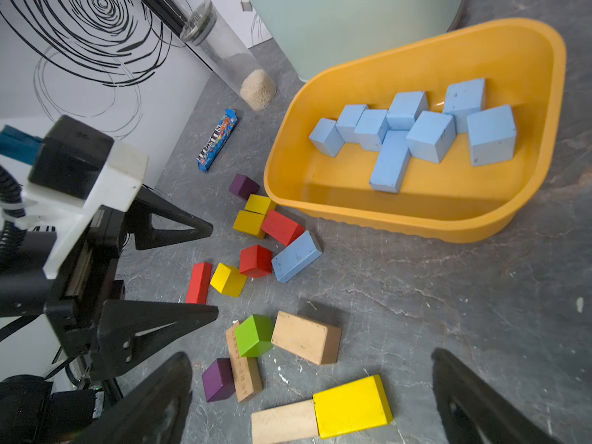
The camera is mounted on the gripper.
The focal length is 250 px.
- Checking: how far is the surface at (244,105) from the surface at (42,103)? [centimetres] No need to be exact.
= 43
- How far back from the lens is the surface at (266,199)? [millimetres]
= 356
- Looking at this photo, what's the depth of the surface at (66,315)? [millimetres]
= 161
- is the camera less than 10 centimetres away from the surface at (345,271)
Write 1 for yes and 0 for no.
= 0
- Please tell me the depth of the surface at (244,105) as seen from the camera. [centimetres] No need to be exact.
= 53
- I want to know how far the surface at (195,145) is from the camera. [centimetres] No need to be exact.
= 60
